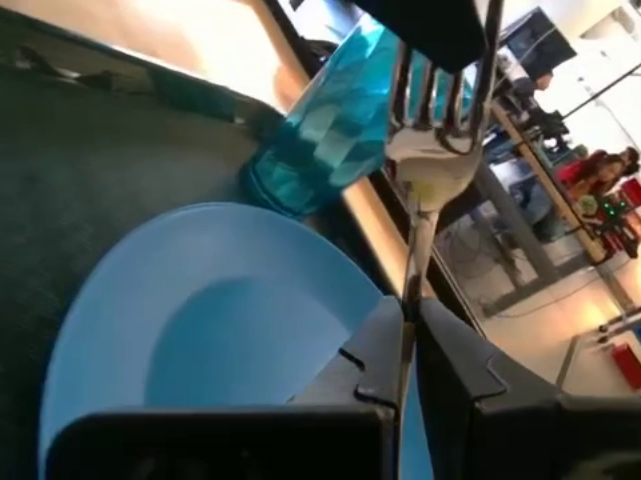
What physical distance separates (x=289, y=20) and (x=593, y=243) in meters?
2.76

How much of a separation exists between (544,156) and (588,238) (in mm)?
744

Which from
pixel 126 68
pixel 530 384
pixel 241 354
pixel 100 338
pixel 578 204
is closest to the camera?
pixel 530 384

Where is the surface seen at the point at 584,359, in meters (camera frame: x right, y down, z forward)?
(2.616, 1.189, 4.068)

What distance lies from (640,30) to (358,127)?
5114mm

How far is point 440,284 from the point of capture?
46.3cm

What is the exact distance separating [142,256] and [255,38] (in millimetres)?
367

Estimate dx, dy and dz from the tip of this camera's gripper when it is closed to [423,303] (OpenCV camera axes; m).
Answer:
(0.002, -0.004, -0.010)

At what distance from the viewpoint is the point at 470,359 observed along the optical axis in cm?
7.0

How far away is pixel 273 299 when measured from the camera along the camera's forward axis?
269 millimetres

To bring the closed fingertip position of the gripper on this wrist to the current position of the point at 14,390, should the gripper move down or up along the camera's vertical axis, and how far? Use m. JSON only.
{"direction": "down", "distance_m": 0.034}

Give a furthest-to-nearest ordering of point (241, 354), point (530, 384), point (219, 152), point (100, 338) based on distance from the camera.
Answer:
point (219, 152) > point (241, 354) > point (100, 338) > point (530, 384)

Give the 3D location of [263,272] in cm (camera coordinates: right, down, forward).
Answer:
(-3.4, 2.0, 27.3)

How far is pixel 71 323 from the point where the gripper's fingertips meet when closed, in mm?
136

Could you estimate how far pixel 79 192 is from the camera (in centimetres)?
22.6

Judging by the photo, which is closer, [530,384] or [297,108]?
[530,384]

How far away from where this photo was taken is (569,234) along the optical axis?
9.407 ft

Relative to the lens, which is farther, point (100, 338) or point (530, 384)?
point (100, 338)

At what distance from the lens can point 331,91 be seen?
271mm

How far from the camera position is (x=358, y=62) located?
0.26 metres

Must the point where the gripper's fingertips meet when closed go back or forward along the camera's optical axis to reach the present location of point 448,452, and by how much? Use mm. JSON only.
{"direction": "back", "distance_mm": 38}

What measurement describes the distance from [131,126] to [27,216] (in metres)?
0.10

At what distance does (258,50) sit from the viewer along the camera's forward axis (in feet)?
1.58

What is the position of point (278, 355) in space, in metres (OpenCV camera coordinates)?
(-0.023, 0.065, 0.249)

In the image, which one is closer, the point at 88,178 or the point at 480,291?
the point at 88,178

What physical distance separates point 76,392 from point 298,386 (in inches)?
4.43

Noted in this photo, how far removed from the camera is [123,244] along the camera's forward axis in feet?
0.68
